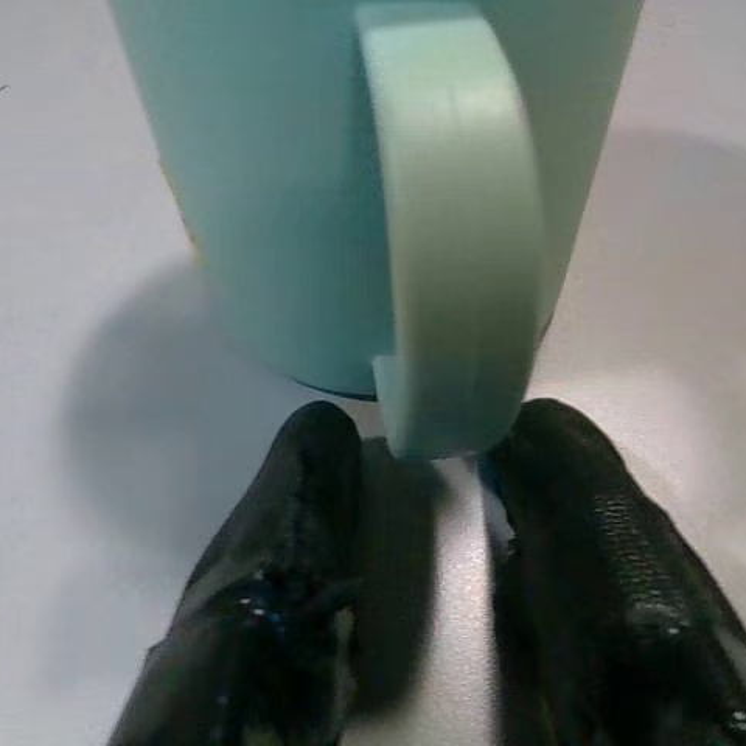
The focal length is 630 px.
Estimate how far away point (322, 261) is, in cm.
8.4
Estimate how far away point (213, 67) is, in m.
0.07
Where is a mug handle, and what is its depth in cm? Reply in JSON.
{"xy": [448, 233], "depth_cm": 5.4}
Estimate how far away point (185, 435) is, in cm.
11.3
